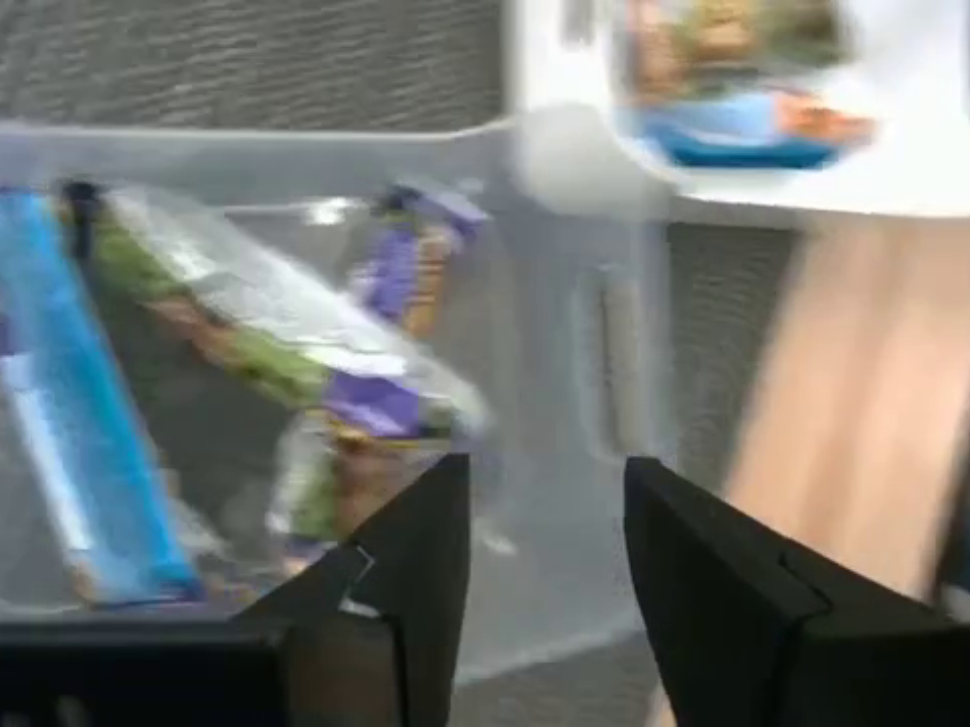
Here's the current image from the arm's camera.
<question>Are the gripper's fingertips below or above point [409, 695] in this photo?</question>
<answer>Above</answer>
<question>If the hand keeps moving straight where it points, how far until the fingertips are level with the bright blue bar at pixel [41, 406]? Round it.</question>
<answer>~0.05 metres</answer>
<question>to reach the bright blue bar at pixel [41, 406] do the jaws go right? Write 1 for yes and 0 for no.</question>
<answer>0</answer>
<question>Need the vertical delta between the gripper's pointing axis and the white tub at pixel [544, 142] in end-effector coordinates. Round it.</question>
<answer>Up: 0.05 metres</answer>
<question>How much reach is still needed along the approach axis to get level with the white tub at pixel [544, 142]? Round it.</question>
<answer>~0.14 metres</answer>
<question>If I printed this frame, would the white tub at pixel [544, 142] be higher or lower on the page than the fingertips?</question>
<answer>Higher</answer>
